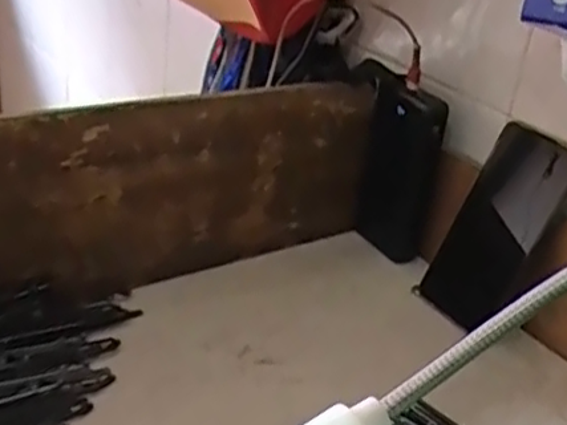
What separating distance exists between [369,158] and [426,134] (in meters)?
0.070

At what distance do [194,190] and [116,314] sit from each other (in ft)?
0.388

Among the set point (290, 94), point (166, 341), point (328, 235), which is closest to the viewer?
point (166, 341)

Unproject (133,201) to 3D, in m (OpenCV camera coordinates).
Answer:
(-0.117, -0.009, 0.590)

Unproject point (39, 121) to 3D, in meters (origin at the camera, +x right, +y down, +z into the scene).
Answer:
(-0.166, -0.062, 0.512)

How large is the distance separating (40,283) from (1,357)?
0.076 meters

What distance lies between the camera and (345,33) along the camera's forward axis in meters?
0.740

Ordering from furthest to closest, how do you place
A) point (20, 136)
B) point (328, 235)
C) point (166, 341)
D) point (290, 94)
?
1. point (328, 235)
2. point (290, 94)
3. point (166, 341)
4. point (20, 136)

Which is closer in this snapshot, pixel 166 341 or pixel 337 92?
pixel 166 341

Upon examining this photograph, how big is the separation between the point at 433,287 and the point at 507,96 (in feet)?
0.560

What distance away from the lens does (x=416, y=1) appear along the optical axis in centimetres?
68.8

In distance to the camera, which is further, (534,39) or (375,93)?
(375,93)

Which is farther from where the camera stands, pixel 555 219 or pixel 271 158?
pixel 271 158

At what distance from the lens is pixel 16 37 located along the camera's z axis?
2.154 m

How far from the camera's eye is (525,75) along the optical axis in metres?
0.600

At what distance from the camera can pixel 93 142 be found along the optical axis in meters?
0.541

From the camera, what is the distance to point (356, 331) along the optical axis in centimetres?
62.3

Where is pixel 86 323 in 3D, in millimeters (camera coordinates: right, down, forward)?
(-145, 82, 557)

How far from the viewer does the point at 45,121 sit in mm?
515

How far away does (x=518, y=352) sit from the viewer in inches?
23.77

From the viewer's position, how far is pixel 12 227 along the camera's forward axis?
0.536 m

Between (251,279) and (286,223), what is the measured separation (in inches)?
3.07

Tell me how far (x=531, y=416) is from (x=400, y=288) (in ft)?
0.525
